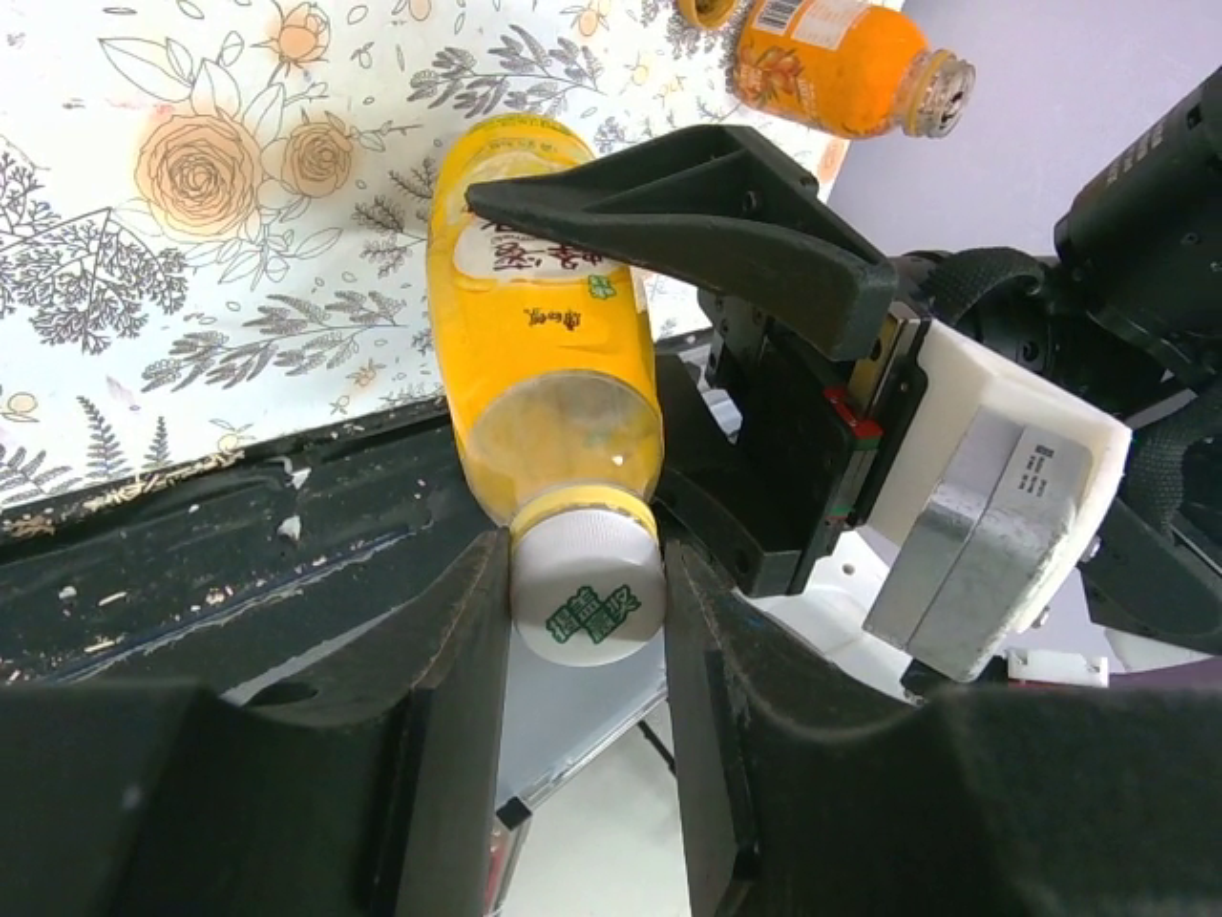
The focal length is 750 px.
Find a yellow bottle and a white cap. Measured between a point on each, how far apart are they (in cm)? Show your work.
Yellow bottle: at (541, 323), depth ≈ 18.5 cm
White cap: at (587, 581), depth ≈ 13.1 cm
Difference in the image plane ≈ 5.6 cm
Depth difference = 18.5 − 13.1 = 5.4 cm
Distance = √(difference in the image plane² + depth difference²) = √(5.6² + 5.4²) = 7.8 cm
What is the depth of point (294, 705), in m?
0.07
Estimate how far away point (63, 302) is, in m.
0.23
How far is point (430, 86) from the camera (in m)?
0.28
